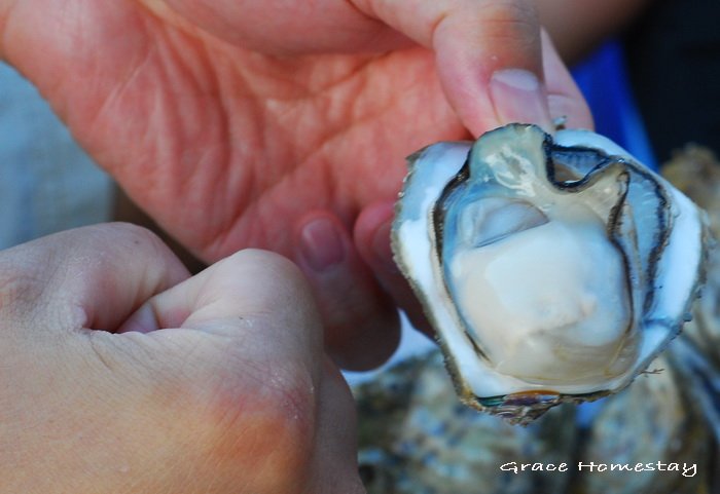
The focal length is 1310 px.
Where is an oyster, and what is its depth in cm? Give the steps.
Pixel: (546, 263)
Opposite edges: (398, 201), (682, 321)
Apparent size = sqrt((682 - 398)^2 + (321 - 201)^2) = 308 px
True size ≈ 6.2 cm
Depth = focal length * true size / apparent size = 1310 * 6.2 / 308 = 26.4 cm
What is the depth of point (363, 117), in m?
0.37
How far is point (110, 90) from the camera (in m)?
0.35
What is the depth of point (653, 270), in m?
0.27
